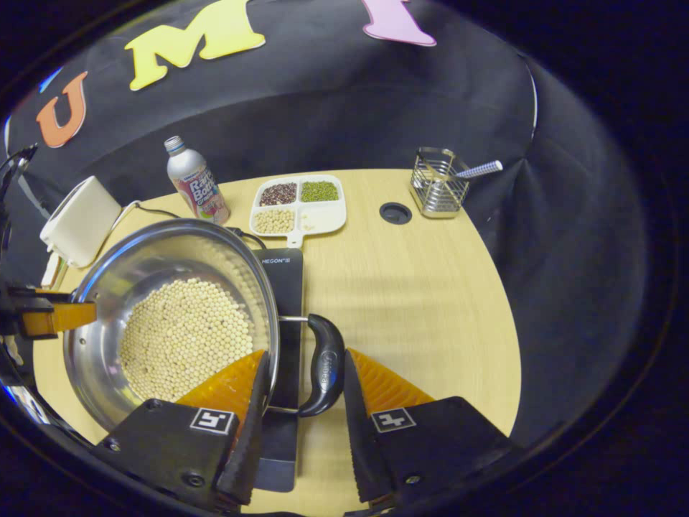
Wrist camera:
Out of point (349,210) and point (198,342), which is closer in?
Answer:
Point (198,342)
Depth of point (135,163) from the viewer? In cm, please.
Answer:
39.3 cm
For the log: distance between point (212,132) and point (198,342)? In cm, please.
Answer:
52.2 cm
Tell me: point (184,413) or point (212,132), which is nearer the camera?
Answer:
Point (184,413)
